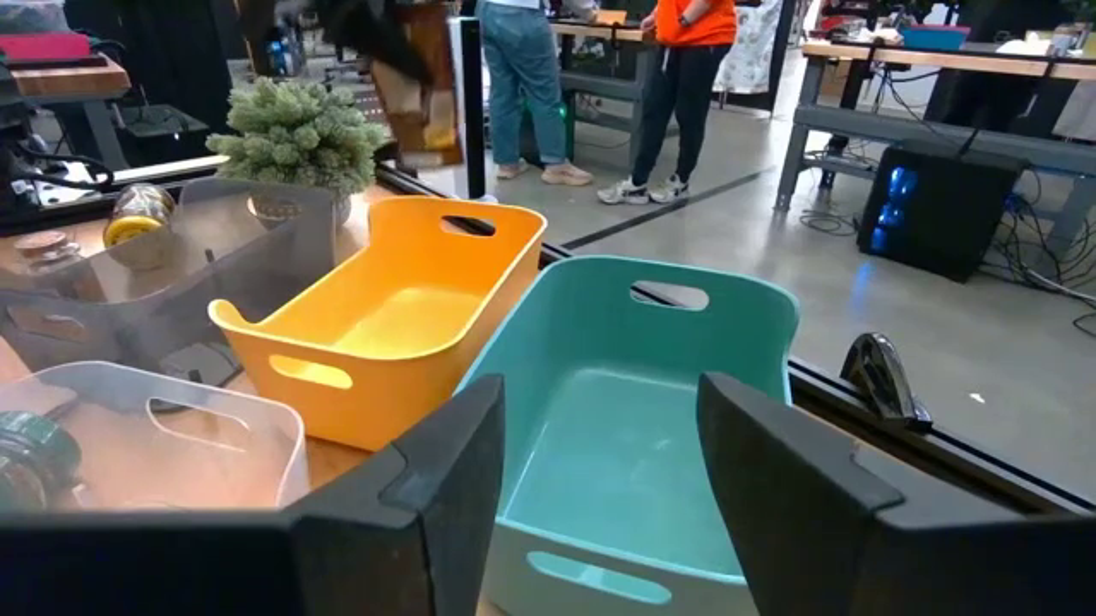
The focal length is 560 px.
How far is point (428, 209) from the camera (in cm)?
43.5
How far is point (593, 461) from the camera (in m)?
0.315
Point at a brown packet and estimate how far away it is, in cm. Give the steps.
Position in the image: (420, 108)
Opposite edges: (377, 90), (454, 81)
Size in the image = sqrt((454 - 377)^2 + (90 - 81)^2) = 78 px
Physical size: about 6.0 cm
Distance = focal length * physical size / size in the image = 560 * 6.0 / 78 = 43.1 cm
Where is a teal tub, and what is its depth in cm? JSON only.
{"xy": [622, 462], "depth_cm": 31.4}
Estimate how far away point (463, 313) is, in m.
0.428
